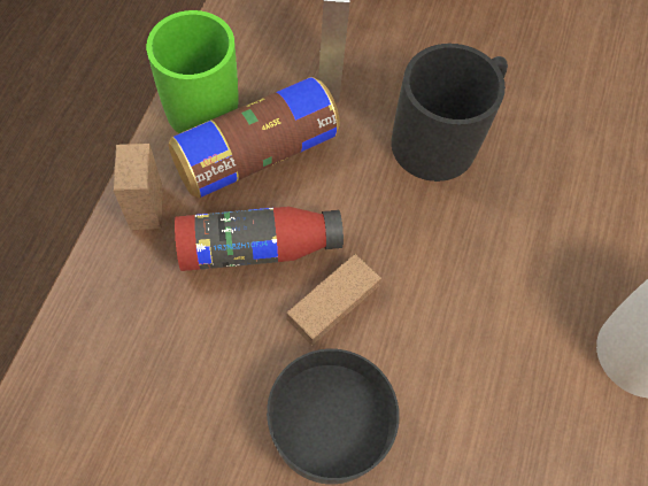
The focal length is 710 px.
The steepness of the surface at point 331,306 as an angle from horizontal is 0°.
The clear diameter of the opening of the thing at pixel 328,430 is 0.086 m.
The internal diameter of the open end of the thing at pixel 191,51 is 0.060 m.
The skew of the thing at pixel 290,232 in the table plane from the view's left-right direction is 7°.
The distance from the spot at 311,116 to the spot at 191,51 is 0.124 m.
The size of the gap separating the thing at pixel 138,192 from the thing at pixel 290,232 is 0.017 m.
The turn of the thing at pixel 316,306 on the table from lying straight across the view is 44°.
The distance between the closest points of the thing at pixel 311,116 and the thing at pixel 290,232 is 0.020 m.
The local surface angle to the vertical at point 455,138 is 0°.
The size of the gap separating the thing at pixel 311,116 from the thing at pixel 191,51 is 0.005 m.
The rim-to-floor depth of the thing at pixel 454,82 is 0.078 m.
